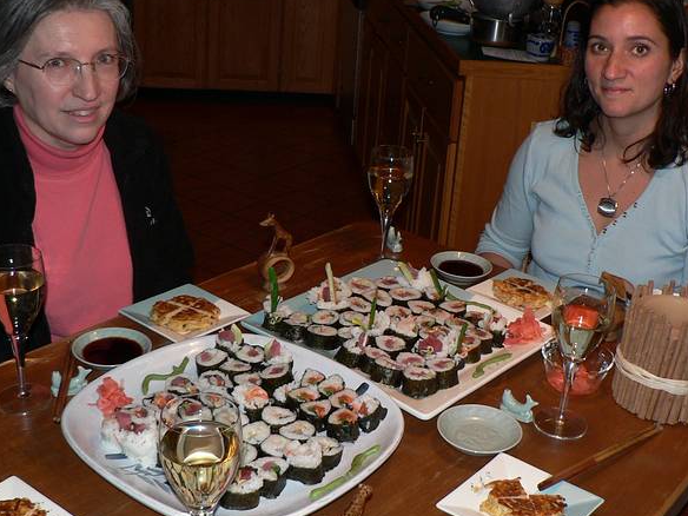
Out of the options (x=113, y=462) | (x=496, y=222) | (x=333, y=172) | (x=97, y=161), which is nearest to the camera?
(x=113, y=462)

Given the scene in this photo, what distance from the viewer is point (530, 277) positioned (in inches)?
75.7

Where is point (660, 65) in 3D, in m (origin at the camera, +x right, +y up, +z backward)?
(0.70, 0.43, -2.01)

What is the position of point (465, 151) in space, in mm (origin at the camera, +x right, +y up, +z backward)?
(442, 386, -3289)

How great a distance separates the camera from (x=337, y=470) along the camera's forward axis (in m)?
1.31

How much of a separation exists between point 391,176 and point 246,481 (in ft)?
2.82

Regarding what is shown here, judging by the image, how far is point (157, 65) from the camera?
19.7ft

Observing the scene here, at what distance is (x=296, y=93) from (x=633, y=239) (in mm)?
4462

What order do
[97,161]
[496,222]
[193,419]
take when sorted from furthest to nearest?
1. [496,222]
2. [97,161]
3. [193,419]

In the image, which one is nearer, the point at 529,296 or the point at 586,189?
the point at 529,296

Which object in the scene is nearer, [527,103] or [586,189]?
[586,189]

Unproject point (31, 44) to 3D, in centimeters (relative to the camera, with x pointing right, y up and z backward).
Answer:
(-61, 42, -180)

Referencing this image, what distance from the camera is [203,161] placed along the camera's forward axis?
5.20 meters

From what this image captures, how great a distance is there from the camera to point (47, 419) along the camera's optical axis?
1.38 metres

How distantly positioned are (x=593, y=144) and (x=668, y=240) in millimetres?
302

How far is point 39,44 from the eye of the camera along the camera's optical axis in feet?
5.87

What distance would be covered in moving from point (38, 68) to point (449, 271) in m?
0.93

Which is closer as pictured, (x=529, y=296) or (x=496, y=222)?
(x=529, y=296)

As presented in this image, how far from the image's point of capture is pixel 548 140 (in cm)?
226

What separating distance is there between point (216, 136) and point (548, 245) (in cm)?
373

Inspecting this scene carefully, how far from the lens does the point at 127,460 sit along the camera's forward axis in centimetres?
128

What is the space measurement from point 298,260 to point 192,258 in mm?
400

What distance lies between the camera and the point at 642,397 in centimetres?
147
